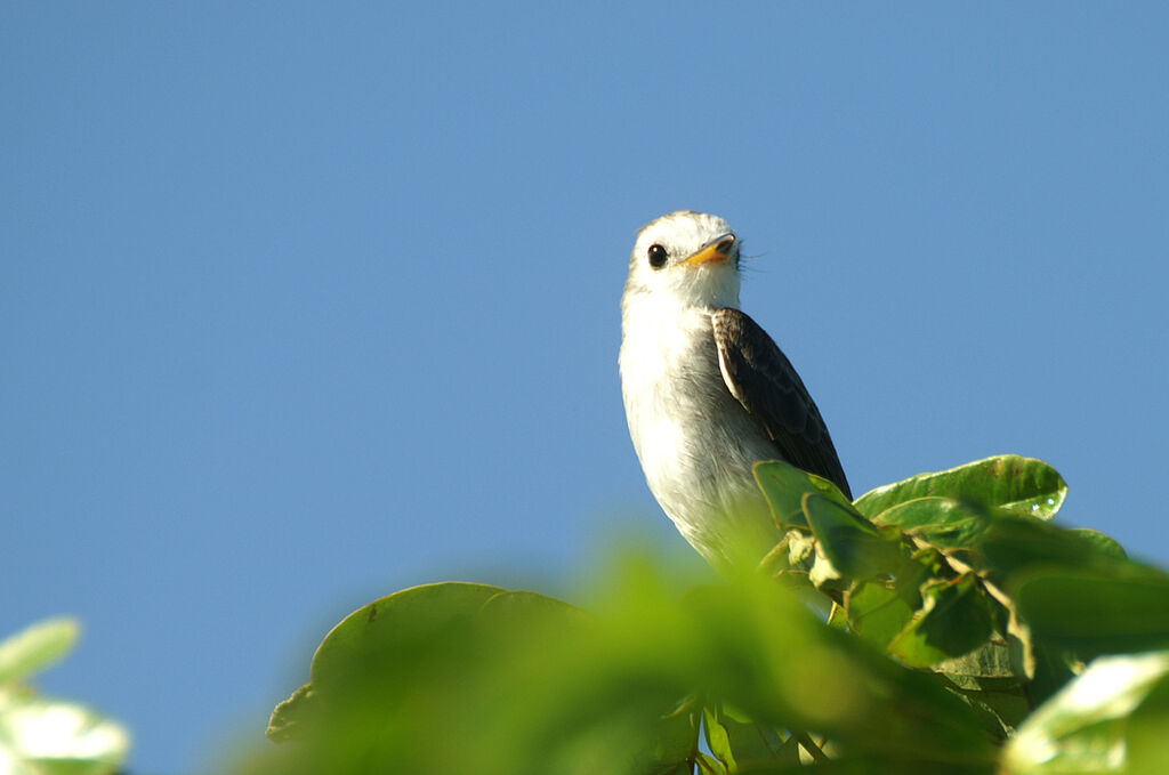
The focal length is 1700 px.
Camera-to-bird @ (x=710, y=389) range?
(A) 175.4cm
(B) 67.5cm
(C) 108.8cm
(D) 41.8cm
(D) 41.8cm
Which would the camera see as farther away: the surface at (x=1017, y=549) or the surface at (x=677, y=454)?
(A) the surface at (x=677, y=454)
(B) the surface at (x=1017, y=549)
(A) the surface at (x=677, y=454)
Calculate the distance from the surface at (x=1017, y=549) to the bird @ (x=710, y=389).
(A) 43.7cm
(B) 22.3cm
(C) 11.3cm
(B) 22.3cm
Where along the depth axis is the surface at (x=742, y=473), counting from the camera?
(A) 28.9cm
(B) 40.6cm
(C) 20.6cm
(B) 40.6cm
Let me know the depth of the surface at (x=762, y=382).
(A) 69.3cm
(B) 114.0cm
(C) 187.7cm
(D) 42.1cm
(D) 42.1cm
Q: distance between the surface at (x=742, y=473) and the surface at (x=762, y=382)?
2.7cm
